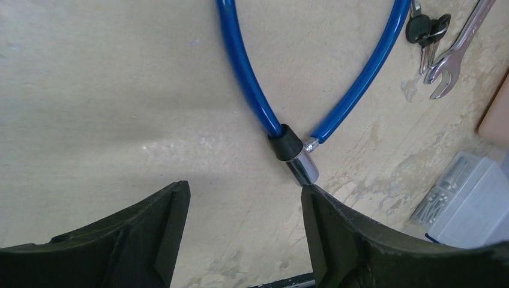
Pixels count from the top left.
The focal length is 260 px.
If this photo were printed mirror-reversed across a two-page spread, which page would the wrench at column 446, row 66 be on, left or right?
left

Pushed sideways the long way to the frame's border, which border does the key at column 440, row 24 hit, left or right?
left

